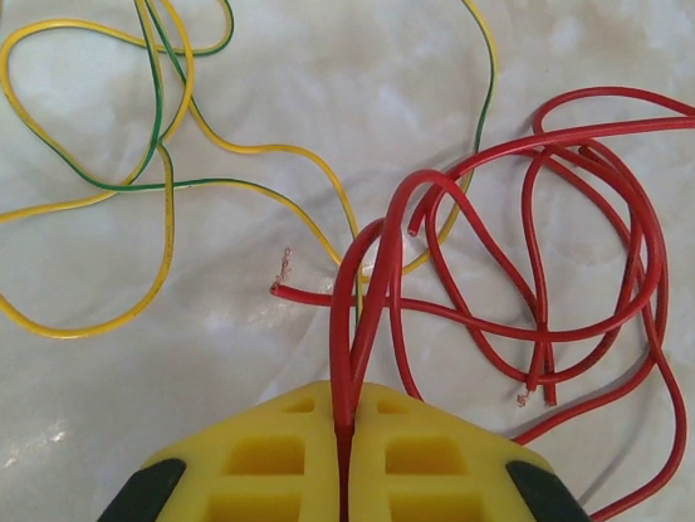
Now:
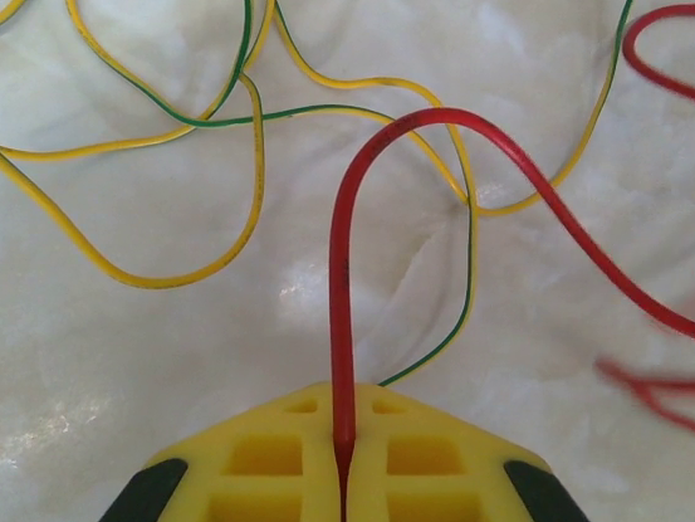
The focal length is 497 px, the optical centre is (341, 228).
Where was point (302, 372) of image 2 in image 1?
[213, 414]
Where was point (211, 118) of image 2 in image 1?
[133, 183]
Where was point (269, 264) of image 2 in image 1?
[184, 315]
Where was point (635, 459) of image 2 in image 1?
hidden
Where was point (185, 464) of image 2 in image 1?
on the gripper
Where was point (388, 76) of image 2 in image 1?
[297, 147]
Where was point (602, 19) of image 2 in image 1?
[485, 100]
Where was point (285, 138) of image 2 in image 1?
[198, 202]
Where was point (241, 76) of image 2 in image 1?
[159, 146]
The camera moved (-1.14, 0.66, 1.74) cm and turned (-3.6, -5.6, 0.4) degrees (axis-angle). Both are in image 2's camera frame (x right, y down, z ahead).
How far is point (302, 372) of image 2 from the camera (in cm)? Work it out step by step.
Same point in image 1: (213, 414)
Lens distortion: small
Corrected for the turn = (213, 414) rotated by (3.6, 5.6, -0.4) degrees = (267, 377)
Shift in x = 267 - 302 = -35 px
Pixels from centre = 267 - 341 = -74 px
Depth = (focal length * move right - pixels from centre * move ahead) / shift = (497 * (-1.14) - (-74) * 1.74) / (-35) = (-566.58 - (-128.76)) / (-35) = -437.82 / (-35) = 12.5 cm
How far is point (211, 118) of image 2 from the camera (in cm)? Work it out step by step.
Same point in image 1: (133, 183)
Lens distortion: small
Corrected for the turn = (133, 183) rotated by (3.6, 5.6, -0.4) degrees = (186, 155)
Shift in y = 155 - 118 = 37 px
Pixels from centre = 155 - 228 = -73 px
Depth = (focal length * move down - pixels from centre * move ahead) / shift = (497 * 0.66 - (-73) * 1.74) / 37 = (328.02 - (-127.02)) / 37 = 455.04 / 37 = 12.3 cm
